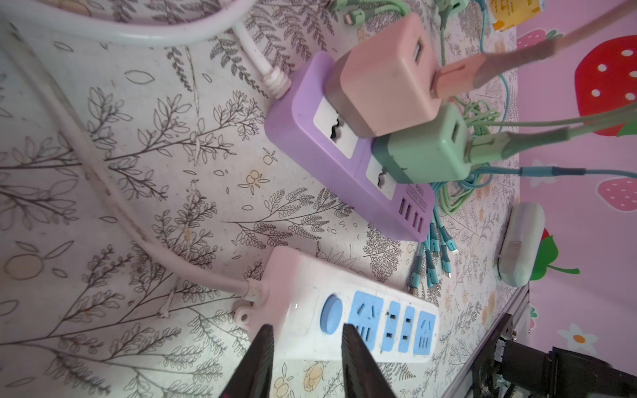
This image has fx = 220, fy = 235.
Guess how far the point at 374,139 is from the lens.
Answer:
about 152 mm
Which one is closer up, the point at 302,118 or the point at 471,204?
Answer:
the point at 302,118
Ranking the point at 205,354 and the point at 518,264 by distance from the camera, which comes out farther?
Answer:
the point at 518,264
